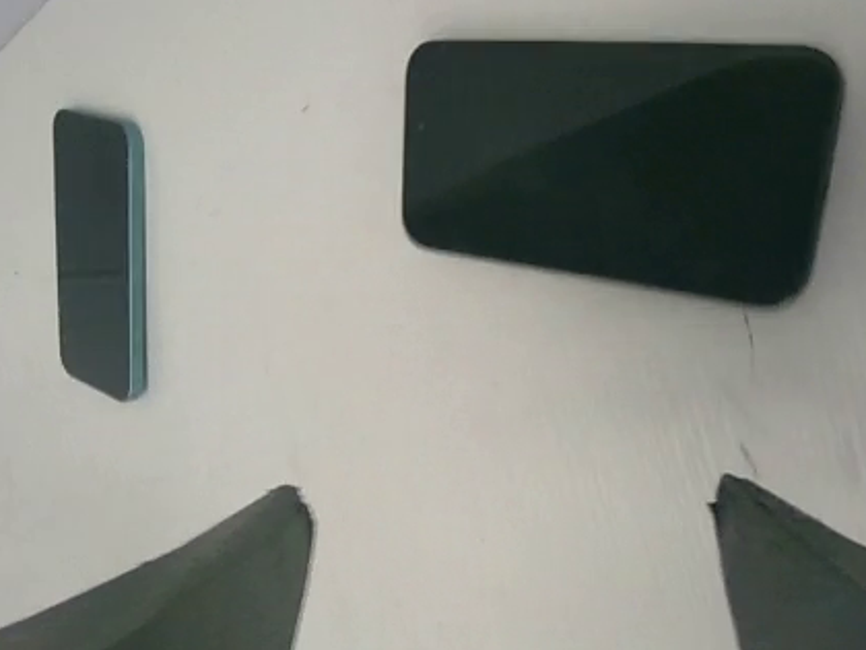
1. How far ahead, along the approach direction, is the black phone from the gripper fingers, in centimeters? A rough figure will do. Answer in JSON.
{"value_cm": 13}
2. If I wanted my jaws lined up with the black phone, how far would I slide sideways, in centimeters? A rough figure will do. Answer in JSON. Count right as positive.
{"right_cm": 3}
